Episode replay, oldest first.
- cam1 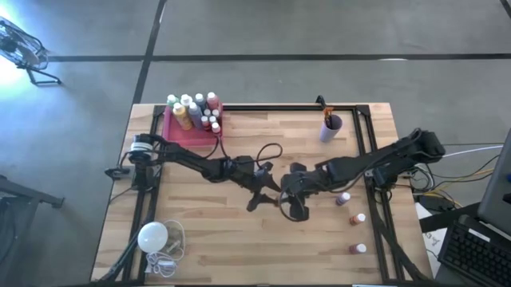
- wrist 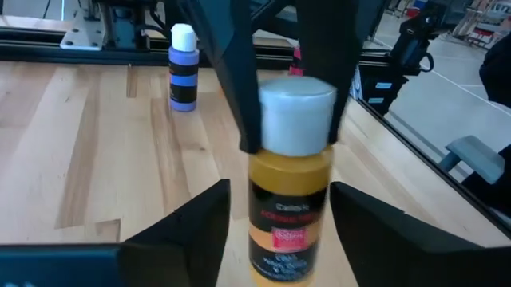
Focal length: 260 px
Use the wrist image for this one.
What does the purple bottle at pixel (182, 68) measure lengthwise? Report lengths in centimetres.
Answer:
10.1 cm
